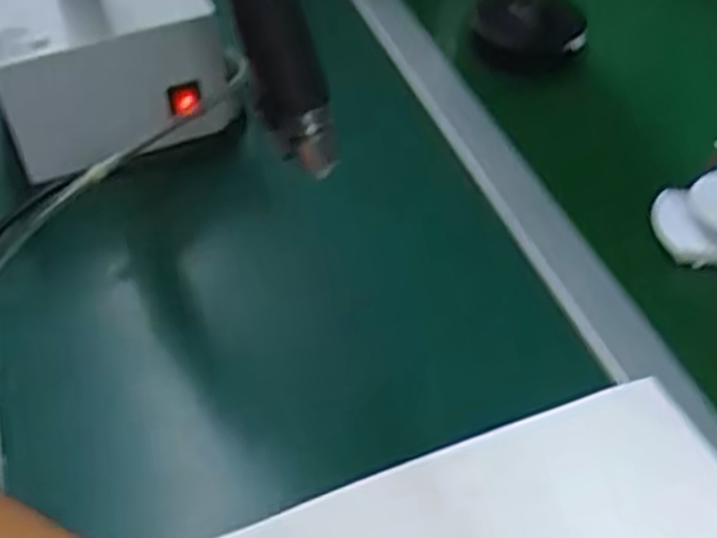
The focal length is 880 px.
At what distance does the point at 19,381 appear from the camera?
61.4 cm

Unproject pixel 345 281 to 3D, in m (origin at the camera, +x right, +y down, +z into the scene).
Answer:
(-0.009, 0.008, 0.613)

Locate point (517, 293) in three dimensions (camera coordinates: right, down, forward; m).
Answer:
(0.115, 0.017, 0.633)

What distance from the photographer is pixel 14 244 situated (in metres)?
0.575

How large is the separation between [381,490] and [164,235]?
0.255 m

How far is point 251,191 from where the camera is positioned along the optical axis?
599 mm

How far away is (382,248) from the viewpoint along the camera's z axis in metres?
0.604

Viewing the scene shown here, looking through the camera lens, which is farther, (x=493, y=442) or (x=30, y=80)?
(x=30, y=80)

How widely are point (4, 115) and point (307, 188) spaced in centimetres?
21.7

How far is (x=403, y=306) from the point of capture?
2.067 ft

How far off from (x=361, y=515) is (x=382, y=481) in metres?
0.023

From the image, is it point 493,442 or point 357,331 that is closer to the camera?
point 493,442

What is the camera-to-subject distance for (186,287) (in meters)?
0.634

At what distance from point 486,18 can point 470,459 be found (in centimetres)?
40.4

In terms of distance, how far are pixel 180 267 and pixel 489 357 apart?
0.236m

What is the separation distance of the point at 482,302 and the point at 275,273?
0.493ft

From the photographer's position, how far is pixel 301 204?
0.591 m

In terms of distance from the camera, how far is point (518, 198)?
64.3 cm

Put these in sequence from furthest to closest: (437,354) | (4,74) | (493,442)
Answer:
(437,354), (4,74), (493,442)

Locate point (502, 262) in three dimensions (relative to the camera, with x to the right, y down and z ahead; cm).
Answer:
(10.2, -0.5, 61.9)

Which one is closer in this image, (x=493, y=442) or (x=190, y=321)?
(x=493, y=442)

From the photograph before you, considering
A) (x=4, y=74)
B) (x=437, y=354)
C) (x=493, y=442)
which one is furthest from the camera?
(x=437, y=354)

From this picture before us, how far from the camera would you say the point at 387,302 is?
627mm
